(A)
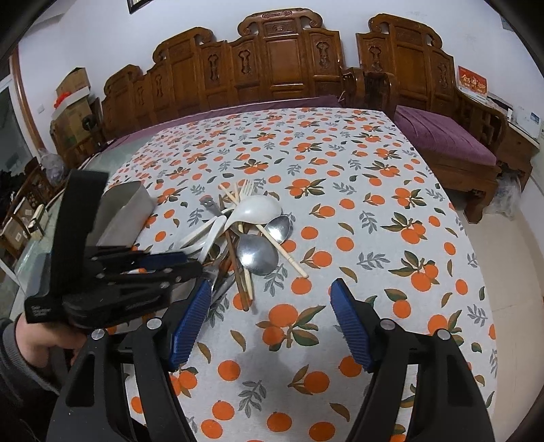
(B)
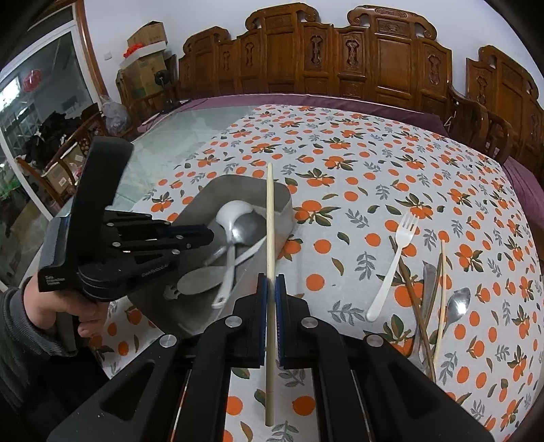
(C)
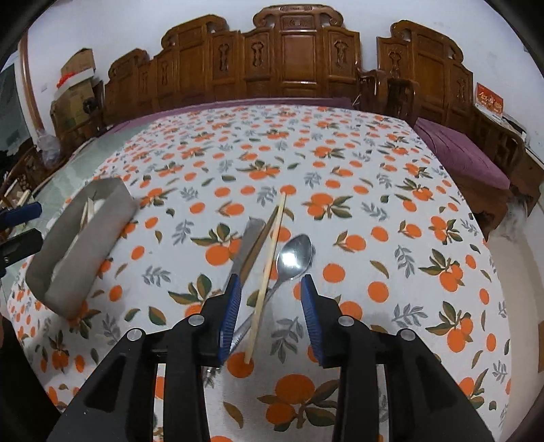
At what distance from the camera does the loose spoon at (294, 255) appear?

Approximately 0.183m

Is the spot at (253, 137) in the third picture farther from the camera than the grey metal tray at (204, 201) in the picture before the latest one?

Yes

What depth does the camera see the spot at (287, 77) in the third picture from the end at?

Approximately 1.014m

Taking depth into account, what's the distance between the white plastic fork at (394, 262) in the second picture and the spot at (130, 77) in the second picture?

Approximately 2.248m

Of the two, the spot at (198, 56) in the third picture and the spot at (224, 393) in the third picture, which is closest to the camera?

The spot at (224, 393) in the third picture

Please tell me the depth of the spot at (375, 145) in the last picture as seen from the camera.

Approximately 0.350m

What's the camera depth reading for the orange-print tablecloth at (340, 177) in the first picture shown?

Approximately 0.320m

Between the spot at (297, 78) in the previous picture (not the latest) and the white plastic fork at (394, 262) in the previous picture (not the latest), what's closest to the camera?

The white plastic fork at (394, 262) in the previous picture (not the latest)

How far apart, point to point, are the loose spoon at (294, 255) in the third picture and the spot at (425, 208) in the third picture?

Approximately 0.201m

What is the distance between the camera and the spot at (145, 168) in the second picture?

Approximately 0.493m

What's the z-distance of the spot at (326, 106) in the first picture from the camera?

Approximately 0.900m

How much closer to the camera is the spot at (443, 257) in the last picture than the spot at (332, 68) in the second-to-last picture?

0.741m

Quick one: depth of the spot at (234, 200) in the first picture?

Approximately 0.310m

